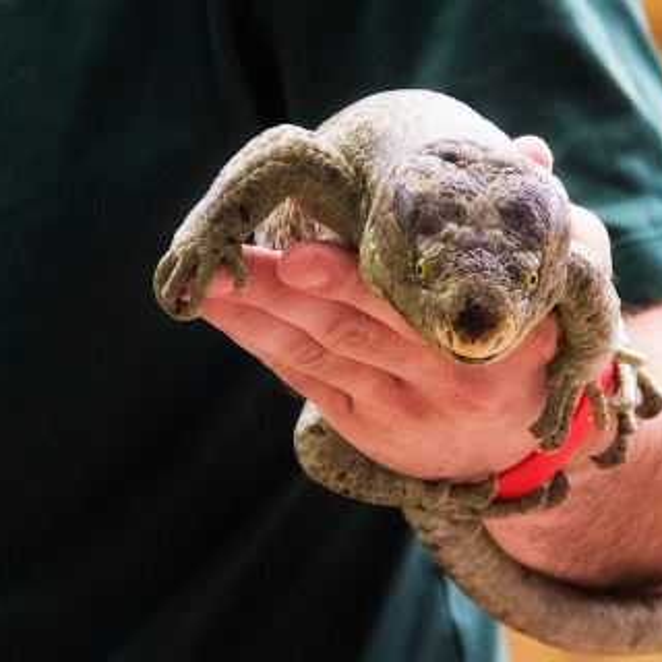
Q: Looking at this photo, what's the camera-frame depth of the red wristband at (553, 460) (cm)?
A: approximately 60.7 cm
